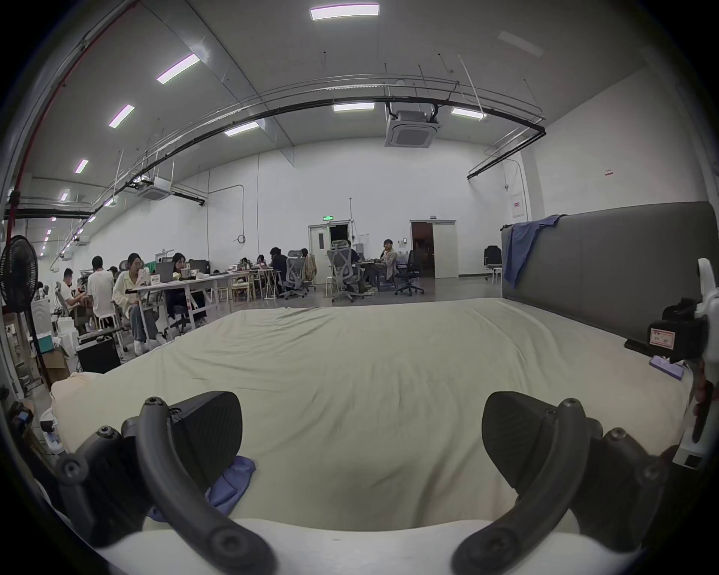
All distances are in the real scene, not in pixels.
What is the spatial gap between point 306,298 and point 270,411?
15.063ft

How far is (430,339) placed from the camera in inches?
29.64

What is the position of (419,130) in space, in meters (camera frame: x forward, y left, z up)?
(3.281, -1.143, 3.049)

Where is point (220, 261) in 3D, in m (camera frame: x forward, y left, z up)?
(7.296, 5.531, 1.042)

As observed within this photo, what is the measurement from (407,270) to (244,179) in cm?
709.2

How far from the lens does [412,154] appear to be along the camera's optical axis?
21.535ft

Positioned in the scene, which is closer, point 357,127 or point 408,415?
point 408,415

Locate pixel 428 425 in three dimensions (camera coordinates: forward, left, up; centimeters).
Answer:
(33.4, -12.8, -25.9)

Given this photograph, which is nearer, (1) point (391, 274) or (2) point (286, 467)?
(2) point (286, 467)

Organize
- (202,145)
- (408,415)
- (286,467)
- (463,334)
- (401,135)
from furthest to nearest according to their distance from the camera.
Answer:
(202,145) → (401,135) → (463,334) → (408,415) → (286,467)

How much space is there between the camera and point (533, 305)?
3.280 ft

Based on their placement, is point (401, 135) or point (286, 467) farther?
point (401, 135)

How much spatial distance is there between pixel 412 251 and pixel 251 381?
176.25 inches

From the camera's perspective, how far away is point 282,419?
0.370m

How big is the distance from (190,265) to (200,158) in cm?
714.3

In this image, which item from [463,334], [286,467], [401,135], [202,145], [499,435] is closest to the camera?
[499,435]

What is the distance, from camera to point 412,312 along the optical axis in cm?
116.7

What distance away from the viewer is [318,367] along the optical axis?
60.2 cm

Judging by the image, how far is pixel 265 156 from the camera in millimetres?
6693

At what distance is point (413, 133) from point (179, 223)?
9.856m

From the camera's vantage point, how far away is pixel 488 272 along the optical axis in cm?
708.2

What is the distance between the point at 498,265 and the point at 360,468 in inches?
284.86

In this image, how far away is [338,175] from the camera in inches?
266.86
